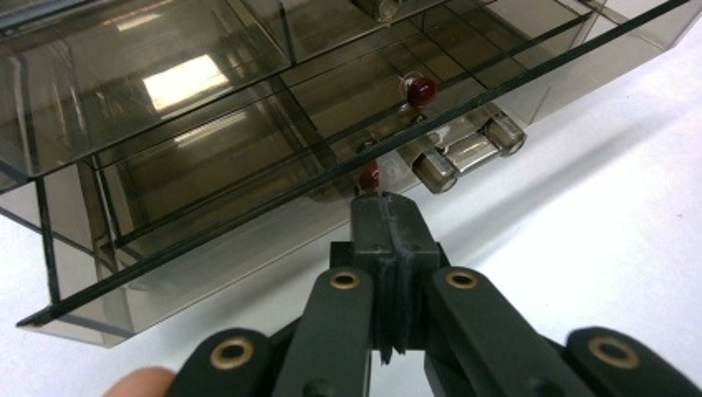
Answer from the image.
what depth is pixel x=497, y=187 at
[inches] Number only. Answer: 6.3
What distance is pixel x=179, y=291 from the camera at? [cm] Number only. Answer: 8.4
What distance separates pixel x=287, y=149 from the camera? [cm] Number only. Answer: 17.2
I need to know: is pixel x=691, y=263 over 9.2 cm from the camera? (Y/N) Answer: Y
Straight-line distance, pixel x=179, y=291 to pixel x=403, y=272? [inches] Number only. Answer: 2.1
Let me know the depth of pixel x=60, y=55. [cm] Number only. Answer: 7.0
